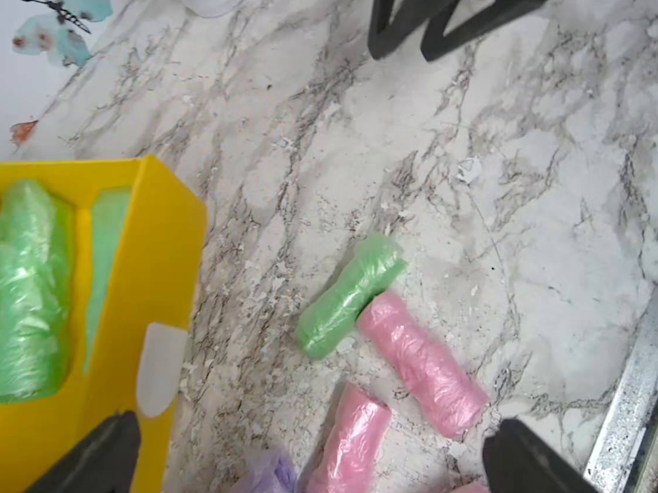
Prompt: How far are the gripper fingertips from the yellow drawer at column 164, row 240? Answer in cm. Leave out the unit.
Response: 13.1

